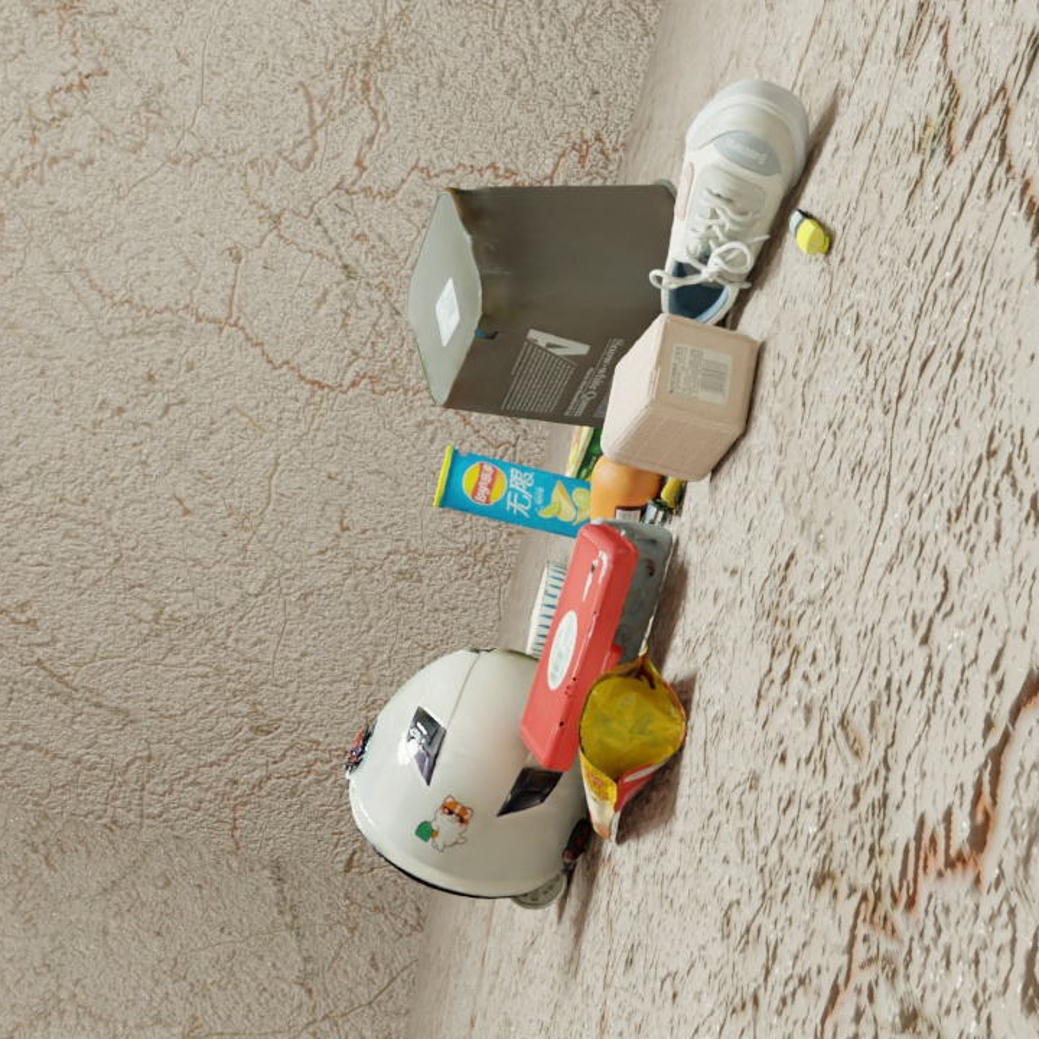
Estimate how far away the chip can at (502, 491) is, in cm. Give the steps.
Edge pixels: (439, 475), (589, 511)
Physical span across the view ≈ 17.4 cm
Apparent span = √((589 − 439)² + (511 − 475)²) = 154 px
Focal length ≈ 1320 px
Depth = focal length × physical span / apparent span = 1320 × 17.4 / 154 = 149.1 cm
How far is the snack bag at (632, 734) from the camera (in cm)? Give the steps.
Edge pixels: (678, 697), (590, 821)
Physical span across the view ≈ 11.3 cm
Apparent span = √((678 − 590)² + (821 − 697)²) = 152 px
Depth = focal length × physical span / apparent span = 1320 × 11.3 / 152 = 98.1 cm
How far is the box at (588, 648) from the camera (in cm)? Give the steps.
Edge pixels: (634, 521), (556, 771)
Physical span across the view ≈ 21.7 cm
Apparent span = √((634 − 556)² + (771 − 521)²) = 262 px
Depth = focal length × physical span / apparent span = 1320 × 21.7 / 262 = 109.3 cm
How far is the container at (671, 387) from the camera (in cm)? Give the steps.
Edge pixels: (696, 321), (657, 474)
Physical span across the view ≈ 11.8 cm
Apparent span = √((696 − 657)² + (474 − 321)²) = 158 px
Depth = focal length × physical span / apparent span = 1320 × 11.8 / 158 = 98.6 cm
